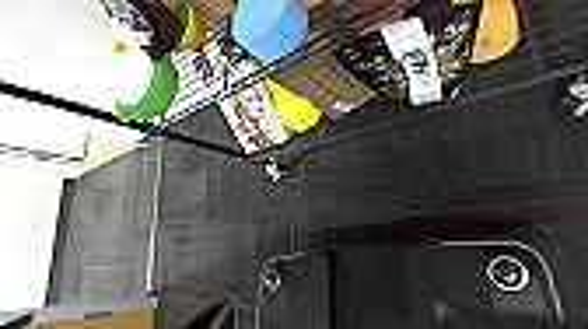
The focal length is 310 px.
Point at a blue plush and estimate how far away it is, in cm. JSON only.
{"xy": [271, 22], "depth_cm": 45.7}
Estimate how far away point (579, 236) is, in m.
0.68
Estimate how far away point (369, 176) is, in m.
1.03
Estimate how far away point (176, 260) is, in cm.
164.0
